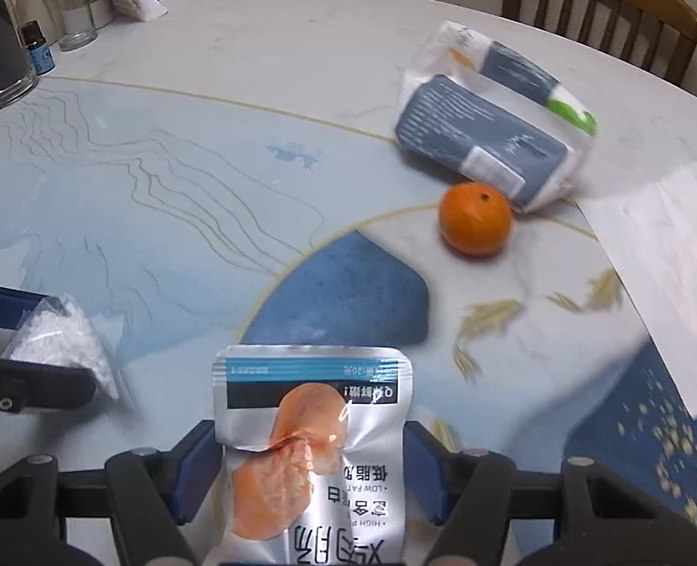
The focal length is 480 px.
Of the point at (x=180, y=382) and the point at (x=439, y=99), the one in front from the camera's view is the point at (x=180, y=382).
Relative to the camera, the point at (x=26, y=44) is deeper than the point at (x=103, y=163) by 3.1 inches.
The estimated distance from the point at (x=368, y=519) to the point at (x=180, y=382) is 4.1 inches.
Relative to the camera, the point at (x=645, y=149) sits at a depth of 12.4 inches.
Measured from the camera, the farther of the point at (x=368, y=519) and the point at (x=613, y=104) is the point at (x=613, y=104).
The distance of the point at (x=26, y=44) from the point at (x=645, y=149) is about 22.7 inches.
